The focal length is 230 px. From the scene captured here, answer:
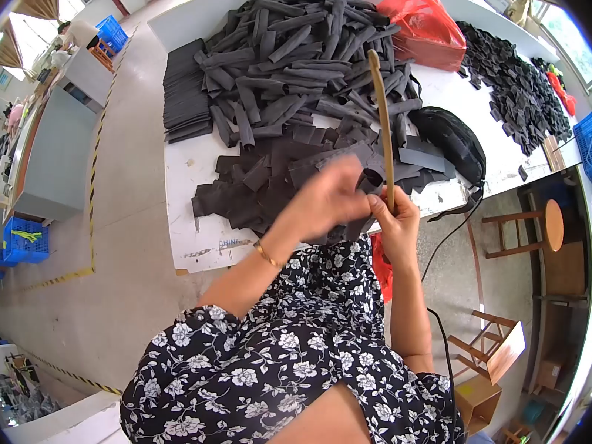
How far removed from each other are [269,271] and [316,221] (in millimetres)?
103

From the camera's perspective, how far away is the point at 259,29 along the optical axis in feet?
1.47

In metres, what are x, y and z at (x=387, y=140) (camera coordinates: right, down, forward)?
(0.111, -0.098, 0.247)

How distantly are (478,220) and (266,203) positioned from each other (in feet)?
5.09

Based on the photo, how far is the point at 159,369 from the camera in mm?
181

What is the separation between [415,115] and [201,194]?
0.65 metres

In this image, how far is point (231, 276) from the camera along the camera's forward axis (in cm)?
33.3

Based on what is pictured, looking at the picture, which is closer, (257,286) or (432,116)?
(257,286)

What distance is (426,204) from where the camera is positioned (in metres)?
0.53

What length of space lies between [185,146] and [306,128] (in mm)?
357

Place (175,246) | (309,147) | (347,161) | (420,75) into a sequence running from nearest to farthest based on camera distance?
(347,161) → (309,147) → (175,246) → (420,75)

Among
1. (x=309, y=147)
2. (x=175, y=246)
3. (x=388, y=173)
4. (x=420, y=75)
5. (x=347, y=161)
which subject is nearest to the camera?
(x=388, y=173)

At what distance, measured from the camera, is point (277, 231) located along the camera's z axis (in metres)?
0.31

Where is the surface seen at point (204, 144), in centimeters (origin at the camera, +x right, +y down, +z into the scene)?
(-25.7, -22.0, 58.5)

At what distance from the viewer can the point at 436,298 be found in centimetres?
117.4

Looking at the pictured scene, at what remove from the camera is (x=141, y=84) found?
5.834ft

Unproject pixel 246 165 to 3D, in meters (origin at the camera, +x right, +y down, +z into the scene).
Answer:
(-0.122, -0.139, 0.542)

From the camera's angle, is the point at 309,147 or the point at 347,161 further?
the point at 309,147

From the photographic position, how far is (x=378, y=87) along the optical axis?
0.20 m

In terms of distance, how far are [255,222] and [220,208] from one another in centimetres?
9.8

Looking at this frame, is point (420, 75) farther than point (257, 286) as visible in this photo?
Yes

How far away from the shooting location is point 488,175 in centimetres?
52.2

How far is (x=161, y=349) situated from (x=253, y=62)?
2.199 feet
